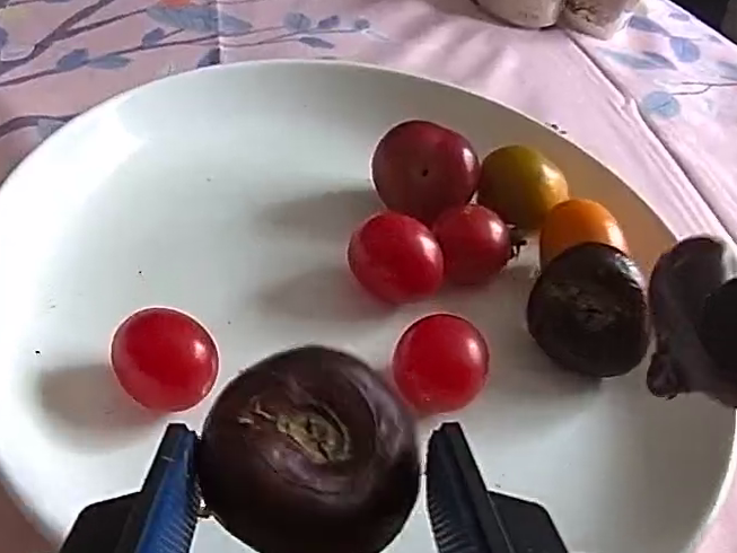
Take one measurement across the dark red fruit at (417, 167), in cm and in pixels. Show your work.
Real size ≈ 4.1 cm
Endpoints: (375, 151), (475, 191)
Apparent size = √((475 - 375)² + (191 - 151)²) = 108 px
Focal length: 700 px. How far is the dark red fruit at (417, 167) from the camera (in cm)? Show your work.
Depth = focal length × real size / apparent size = 700 × 4.1 / 108 = 26.6 cm
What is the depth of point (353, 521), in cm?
11.3
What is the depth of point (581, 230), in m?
0.24
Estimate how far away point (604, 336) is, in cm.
21.4
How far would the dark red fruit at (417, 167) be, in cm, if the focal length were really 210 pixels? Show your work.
Depth = focal length × real size / apparent size = 210 × 4.1 / 108 = 8.0 cm
